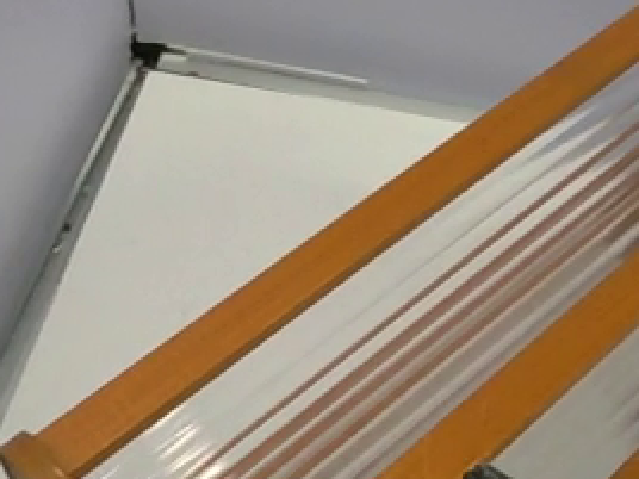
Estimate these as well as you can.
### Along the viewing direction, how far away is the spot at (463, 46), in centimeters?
Depth: 81.2 cm.

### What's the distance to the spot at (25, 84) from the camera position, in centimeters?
65.4 cm or so.

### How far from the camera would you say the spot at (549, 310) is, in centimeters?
Depth: 35.0 cm.

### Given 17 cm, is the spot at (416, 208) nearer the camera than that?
No.

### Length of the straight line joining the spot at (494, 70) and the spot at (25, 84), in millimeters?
Approximately 389 mm.

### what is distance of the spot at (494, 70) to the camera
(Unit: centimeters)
It's roughly 82.4 cm from the lens.

